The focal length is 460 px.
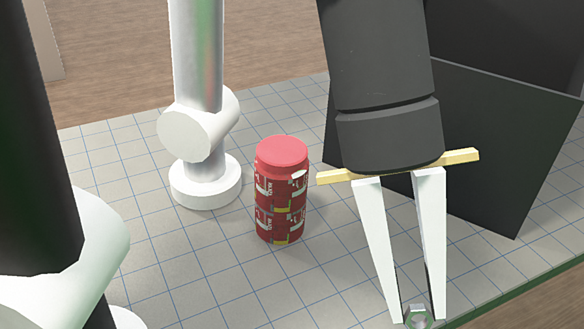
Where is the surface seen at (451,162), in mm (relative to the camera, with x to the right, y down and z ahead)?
(94, -1, 272)

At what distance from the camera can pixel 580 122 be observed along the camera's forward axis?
86.8 centimetres

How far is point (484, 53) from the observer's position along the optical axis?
90.8cm

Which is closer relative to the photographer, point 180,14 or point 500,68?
point 180,14

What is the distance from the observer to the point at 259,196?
0.56m

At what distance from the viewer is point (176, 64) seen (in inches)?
21.09

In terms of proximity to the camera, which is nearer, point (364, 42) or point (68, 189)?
point (364, 42)

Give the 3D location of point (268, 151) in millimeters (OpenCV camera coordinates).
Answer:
(-27, -16, 538)

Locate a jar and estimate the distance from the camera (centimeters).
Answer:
[280, 188], 53.8 centimeters

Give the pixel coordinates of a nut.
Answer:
[418,310]

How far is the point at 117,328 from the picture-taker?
1.535 ft

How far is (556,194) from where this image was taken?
0.71 metres

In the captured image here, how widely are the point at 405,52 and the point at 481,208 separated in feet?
1.48

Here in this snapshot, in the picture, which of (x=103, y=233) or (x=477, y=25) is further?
(x=477, y=25)

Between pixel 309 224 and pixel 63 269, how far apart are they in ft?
1.19

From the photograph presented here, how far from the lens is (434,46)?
0.95 metres

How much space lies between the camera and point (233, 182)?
65.0 centimetres

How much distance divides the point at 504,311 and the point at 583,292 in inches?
12.13

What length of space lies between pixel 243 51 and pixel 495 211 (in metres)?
2.45
